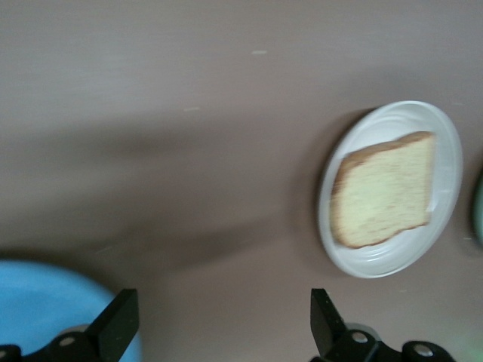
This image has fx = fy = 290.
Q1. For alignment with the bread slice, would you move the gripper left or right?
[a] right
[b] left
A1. a

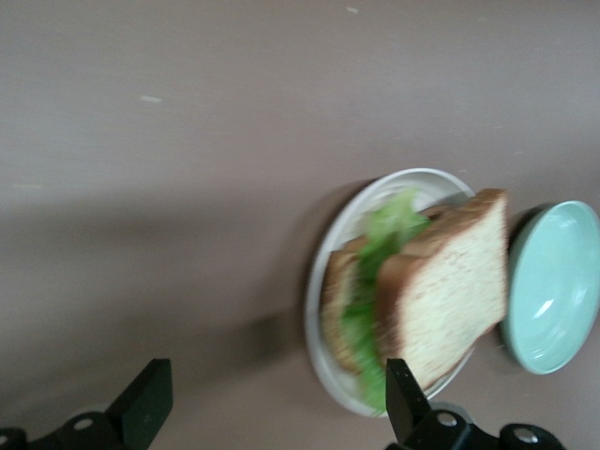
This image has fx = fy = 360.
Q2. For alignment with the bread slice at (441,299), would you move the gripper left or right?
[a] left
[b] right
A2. b

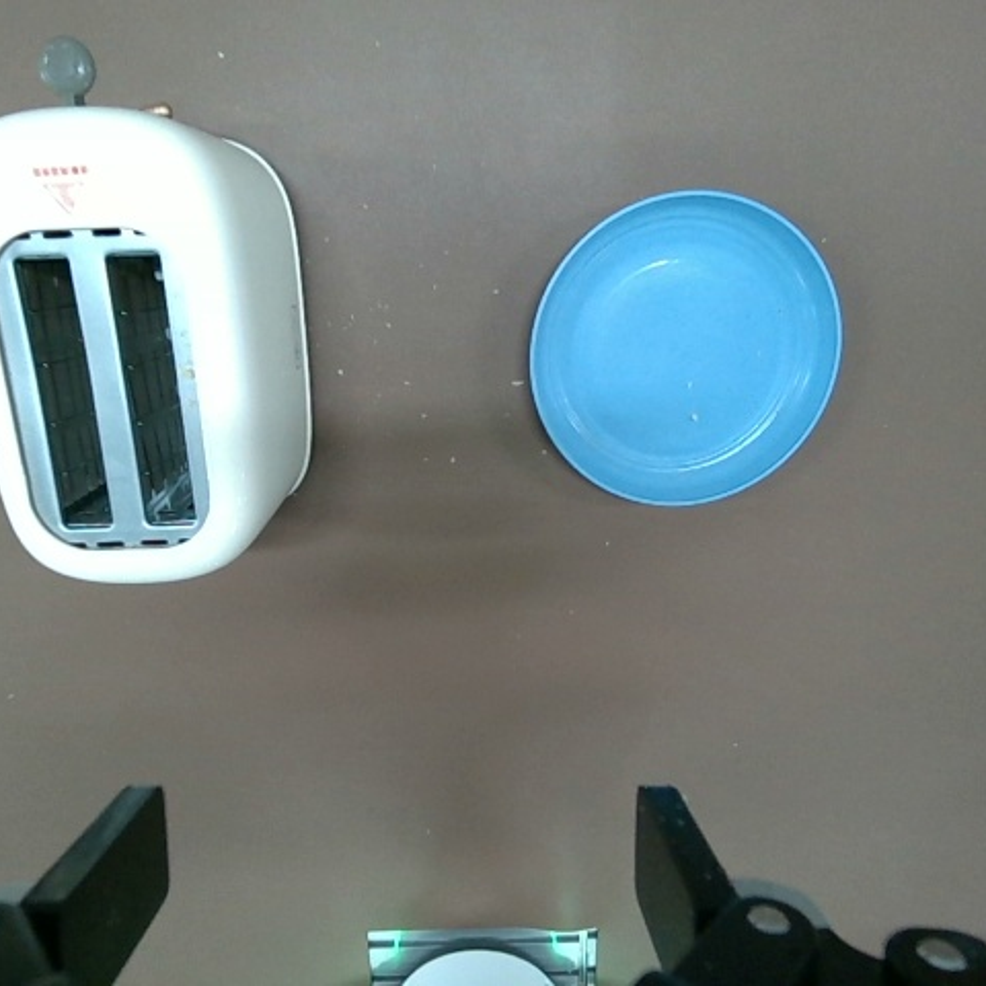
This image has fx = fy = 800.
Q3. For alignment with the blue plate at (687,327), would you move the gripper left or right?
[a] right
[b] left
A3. a

